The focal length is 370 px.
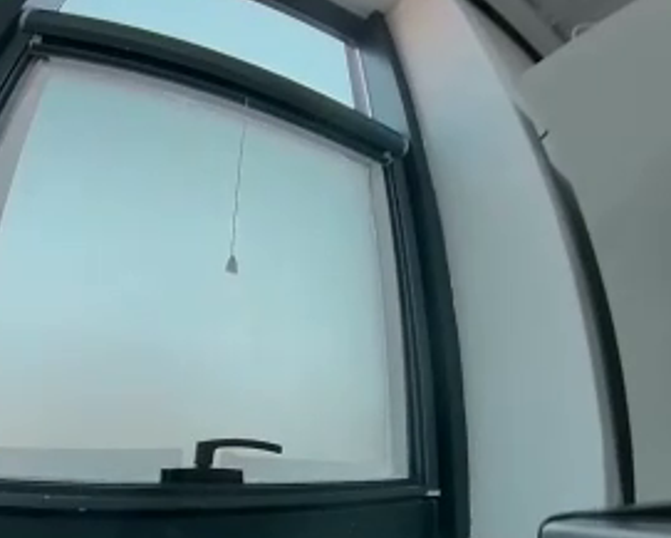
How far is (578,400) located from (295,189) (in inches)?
25.79

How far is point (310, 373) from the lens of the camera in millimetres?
638

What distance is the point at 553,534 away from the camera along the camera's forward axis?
10.0cm

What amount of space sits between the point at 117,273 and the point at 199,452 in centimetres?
29.9

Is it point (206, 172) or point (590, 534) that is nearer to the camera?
point (590, 534)

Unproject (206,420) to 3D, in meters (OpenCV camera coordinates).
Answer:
(-0.188, 0.213, 0.492)

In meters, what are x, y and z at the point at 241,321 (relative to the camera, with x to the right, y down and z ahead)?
(-0.154, 0.081, 0.607)

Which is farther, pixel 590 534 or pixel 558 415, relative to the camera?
pixel 558 415

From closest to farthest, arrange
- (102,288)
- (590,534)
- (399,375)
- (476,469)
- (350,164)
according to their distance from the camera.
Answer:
1. (590,534)
2. (102,288)
3. (476,469)
4. (399,375)
5. (350,164)

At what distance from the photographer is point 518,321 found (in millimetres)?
640

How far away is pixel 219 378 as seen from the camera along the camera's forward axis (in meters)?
0.536

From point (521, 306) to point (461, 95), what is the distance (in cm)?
55.2

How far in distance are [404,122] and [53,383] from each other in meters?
0.978

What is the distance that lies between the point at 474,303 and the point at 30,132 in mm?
861

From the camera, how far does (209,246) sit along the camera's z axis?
0.642m

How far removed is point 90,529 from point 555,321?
0.726 m

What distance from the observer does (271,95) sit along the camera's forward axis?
31.03 inches

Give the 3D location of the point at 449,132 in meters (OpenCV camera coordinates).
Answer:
(0.269, -0.332, 0.935)

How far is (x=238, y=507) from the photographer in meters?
0.394

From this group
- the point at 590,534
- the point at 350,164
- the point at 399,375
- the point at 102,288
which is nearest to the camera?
the point at 590,534

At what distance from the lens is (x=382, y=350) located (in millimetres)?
765

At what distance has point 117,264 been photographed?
53.2 centimetres

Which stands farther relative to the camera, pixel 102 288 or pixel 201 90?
pixel 201 90
